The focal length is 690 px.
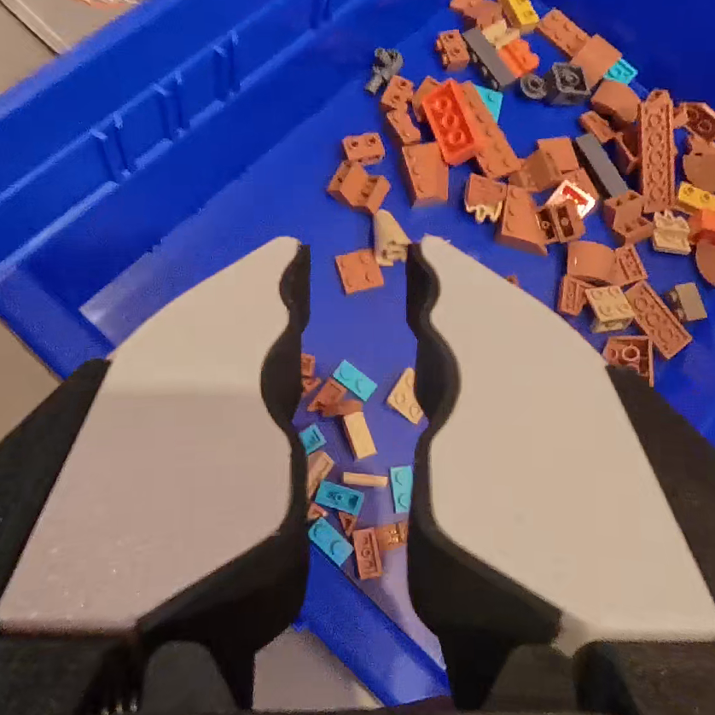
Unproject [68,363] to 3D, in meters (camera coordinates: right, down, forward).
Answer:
(-0.084, 0.001, 0.202)

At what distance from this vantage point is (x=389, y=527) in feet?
0.83

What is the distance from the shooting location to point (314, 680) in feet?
0.79

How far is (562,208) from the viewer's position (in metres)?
0.28

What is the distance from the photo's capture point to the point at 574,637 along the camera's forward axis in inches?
2.58

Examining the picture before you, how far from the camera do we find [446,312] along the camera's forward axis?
0.342 feet

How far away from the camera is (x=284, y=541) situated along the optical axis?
7.3cm

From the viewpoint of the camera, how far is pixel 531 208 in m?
0.29

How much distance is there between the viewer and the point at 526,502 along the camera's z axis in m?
0.08

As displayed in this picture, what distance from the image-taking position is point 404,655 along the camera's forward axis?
0.663 feet
